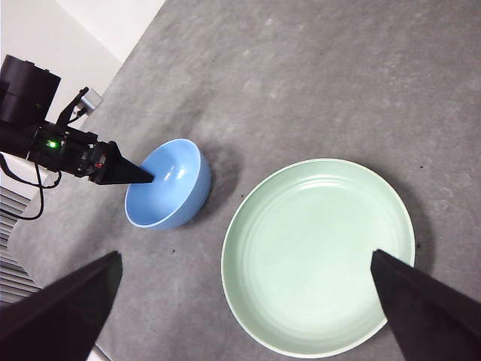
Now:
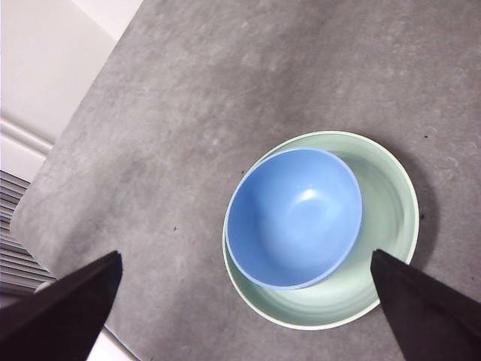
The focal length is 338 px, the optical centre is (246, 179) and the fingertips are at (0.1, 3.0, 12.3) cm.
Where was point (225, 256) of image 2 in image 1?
[223, 280]
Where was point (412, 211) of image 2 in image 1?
[409, 241]
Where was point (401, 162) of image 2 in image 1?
[397, 191]
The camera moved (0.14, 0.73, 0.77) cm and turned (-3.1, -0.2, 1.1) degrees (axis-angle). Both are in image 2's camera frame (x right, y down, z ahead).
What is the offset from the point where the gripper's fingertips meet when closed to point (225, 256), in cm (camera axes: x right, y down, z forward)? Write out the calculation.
Match in image 1: (223, 280)
Lens distortion: small
Corrected for the turn = (223, 280) rotated by (3.1, 0.2, -1.1) degrees = (226, 261)
Parallax in y = 261 - 256 = 5 px, too small to triangulate
Depth by eye ~ 36.6 cm
Right of the camera = (x - centre x) * depth / focal length = (225 - 246) * 36.6 / 338 = -2.3 cm
Down from the camera = (y - centre y) * depth / focal length = (256 - 179) * 36.6 / 338 = 8.3 cm
From the fingertips = (right, down, depth) - fingertips = (-2.3, 8.3, 36.6) - (0.1, 3.0, 12.3) = (-2.4, 5.3, 24.3) cm
Between the fingers? no
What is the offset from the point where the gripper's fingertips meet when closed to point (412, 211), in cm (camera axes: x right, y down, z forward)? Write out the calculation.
Match in image 1: (409, 241)
Lens distortion: small
Corrected for the turn = (409, 241) rotated by (3.1, 0.2, -1.1) degrees = (410, 219)
Parallax in y = 219 - 211 = 8 px, too small to triangulate
Depth by eye ~ 28.6 cm
Right of the camera = (x - centre x) * depth / focal length = (412 - 246) * 28.6 / 338 = 14.0 cm
Down from the camera = (y - centre y) * depth / focal length = (211 - 179) * 28.6 / 338 = 2.7 cm
From the fingertips = (right, down, depth) - fingertips = (14.0, 2.7, 28.6) - (0.1, 3.0, 12.3) = (13.9, -0.3, 16.3) cm
Between the fingers? no
